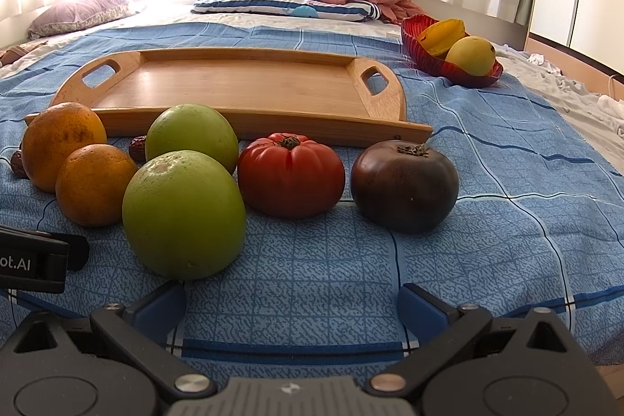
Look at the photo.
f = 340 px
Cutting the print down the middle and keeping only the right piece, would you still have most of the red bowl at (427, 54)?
Yes
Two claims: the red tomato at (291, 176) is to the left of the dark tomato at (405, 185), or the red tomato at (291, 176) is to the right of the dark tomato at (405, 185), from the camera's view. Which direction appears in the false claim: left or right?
Right
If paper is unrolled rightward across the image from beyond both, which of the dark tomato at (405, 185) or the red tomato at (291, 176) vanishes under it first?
The red tomato
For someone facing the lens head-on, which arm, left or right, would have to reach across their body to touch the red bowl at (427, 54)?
Right
